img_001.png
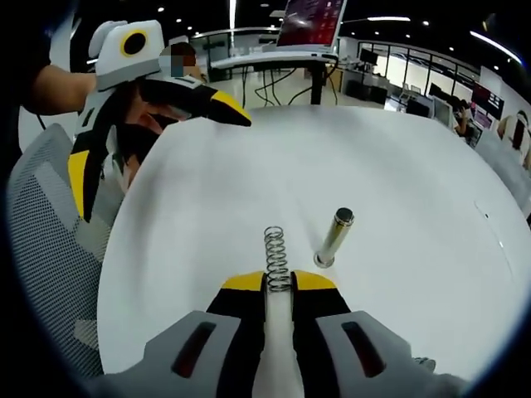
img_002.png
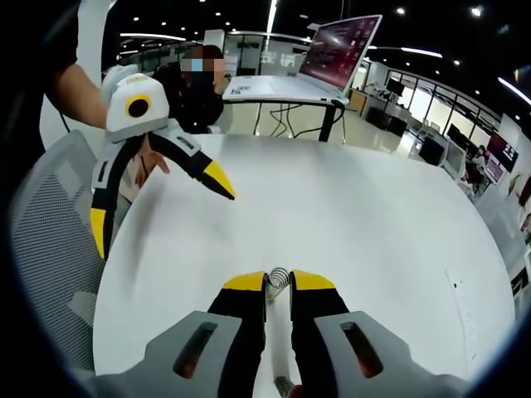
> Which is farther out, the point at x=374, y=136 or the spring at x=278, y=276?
The point at x=374, y=136.
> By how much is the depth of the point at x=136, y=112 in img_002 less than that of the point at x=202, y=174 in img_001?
92mm.
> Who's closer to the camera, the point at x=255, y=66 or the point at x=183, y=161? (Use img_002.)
The point at x=183, y=161.
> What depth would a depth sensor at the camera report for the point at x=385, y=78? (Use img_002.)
About 3636mm.
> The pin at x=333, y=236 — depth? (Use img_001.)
About 99mm.
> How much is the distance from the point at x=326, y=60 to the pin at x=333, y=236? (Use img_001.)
About 355mm.
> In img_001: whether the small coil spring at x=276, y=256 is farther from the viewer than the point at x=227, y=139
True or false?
False.
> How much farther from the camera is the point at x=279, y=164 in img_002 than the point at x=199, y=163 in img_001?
142mm.
